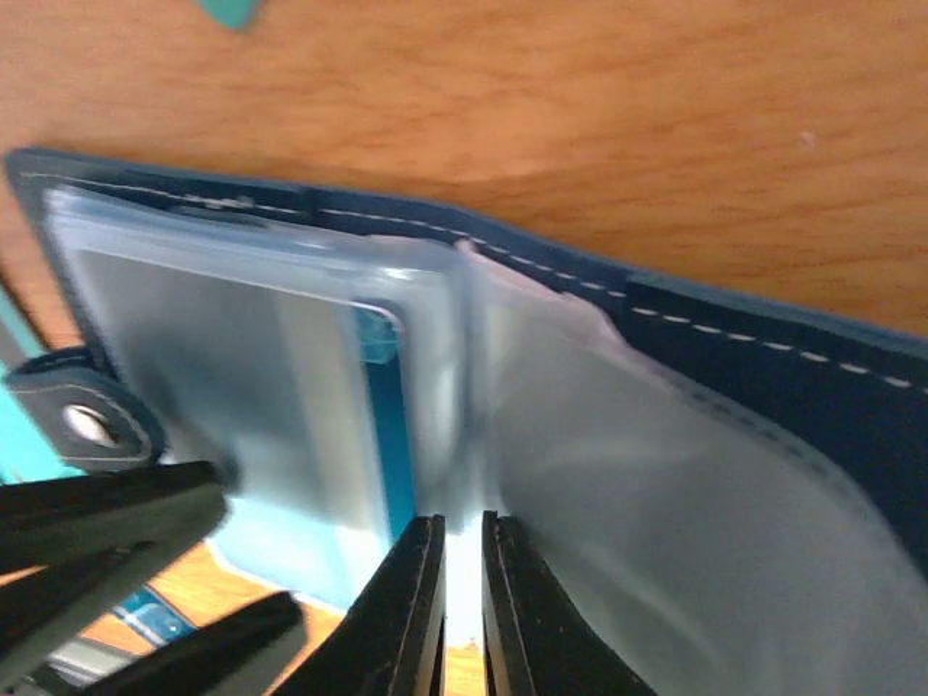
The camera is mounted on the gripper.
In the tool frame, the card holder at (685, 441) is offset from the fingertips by 3 centimeters right, 3 centimeters up and 1 centimeter back.
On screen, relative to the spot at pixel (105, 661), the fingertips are higher.
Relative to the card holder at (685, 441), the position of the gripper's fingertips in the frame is lower.
